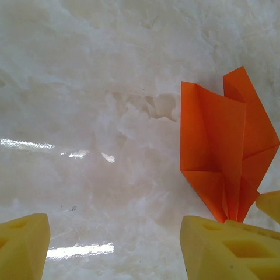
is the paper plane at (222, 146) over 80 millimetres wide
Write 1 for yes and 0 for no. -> 1
